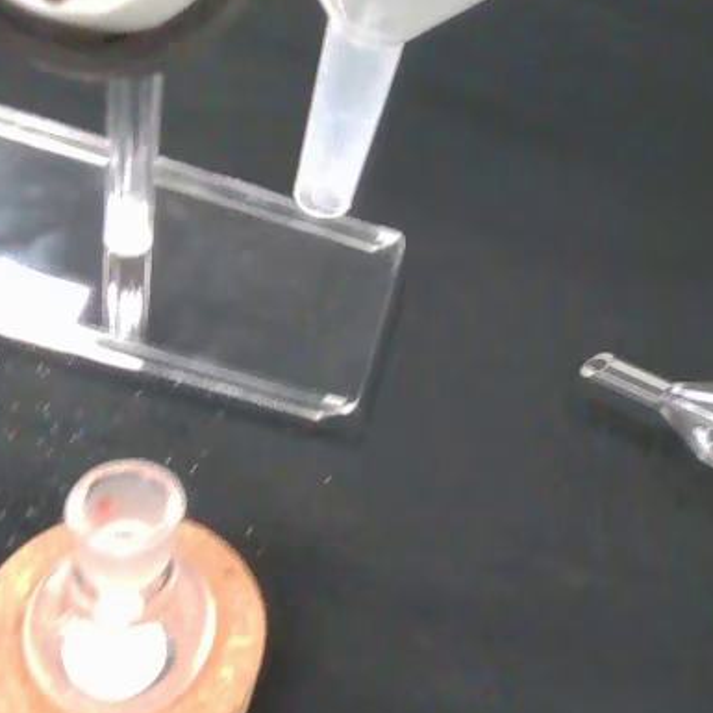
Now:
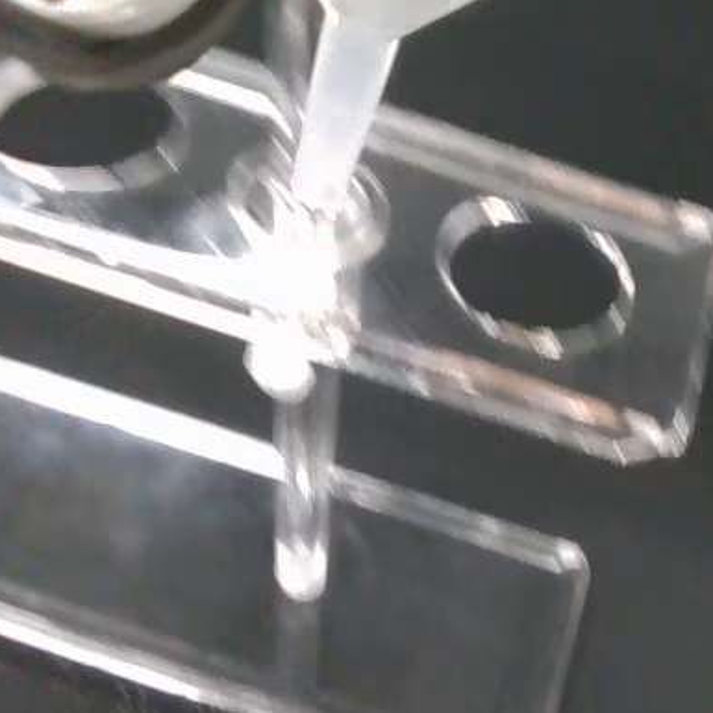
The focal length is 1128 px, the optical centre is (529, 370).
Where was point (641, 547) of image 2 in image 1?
[452, 235]
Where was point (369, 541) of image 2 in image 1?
[196, 221]
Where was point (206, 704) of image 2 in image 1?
[39, 344]
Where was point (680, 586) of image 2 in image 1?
[487, 265]
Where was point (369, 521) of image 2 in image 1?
[195, 205]
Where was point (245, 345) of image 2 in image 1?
hidden
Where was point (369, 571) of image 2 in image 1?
[195, 243]
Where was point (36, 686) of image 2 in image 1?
out of view
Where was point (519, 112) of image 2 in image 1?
out of view
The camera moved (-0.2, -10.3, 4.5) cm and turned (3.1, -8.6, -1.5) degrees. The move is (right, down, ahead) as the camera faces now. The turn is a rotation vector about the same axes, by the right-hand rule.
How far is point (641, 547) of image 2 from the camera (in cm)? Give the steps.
Match in image 1: (452, 235)
Lens distortion: small
Without the rotation = (452, 235) rotated by (-3.1, 8.6, 1.5) degrees = (624, 297)
Disparity in y = 297 - 547 = -250 px
Pixels from centre = 297 - 370 = -73 px
Depth = (focal length * move down - pixels from centre * move ahead) / disparity = (1128 * (-10.3) - (-73) * 4.5) / (-250) = (-11618.4 - (-328.5)) / (-250) = -11289.9 / (-250) = 45.2 cm
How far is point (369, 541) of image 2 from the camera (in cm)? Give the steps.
Match in image 1: (196, 221)
Lens distortion: small
Without the rotation = (196, 221) rotated by (-3.1, 8.6, 1.5) degrees = (378, 280)
Disparity in y = 280 - 541 = -261 px
Pixels from centre = 280 - 370 = -90 px
Depth = (focal length * move down - pixels from centre * move ahead) / disparity = (1128 * (-10.3) - (-90) * 4.5) / (-261) = (-11618.4 - (-405)) / (-261) = -11213.4 / (-261) = 43.0 cm
